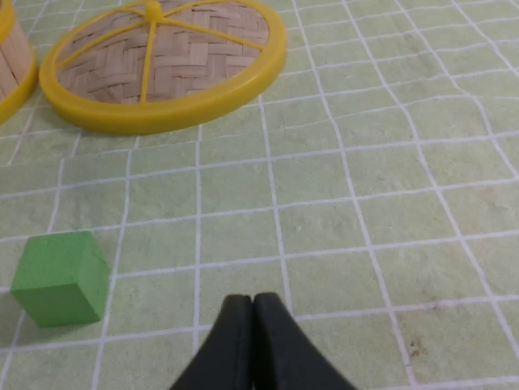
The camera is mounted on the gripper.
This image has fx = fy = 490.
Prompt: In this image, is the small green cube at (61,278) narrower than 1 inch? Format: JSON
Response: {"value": false}

